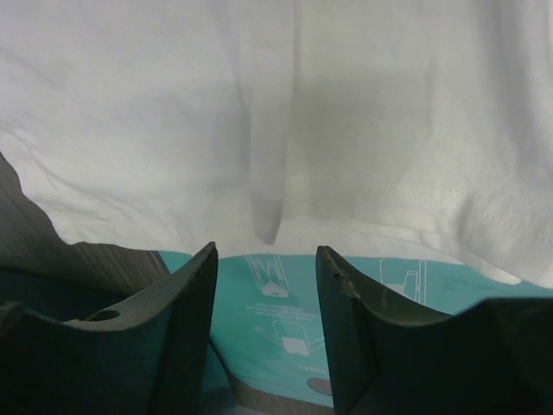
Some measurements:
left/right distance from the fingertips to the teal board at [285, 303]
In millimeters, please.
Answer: right by 9
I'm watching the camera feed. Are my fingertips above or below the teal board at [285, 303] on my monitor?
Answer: above
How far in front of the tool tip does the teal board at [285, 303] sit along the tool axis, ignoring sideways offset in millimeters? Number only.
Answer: 19
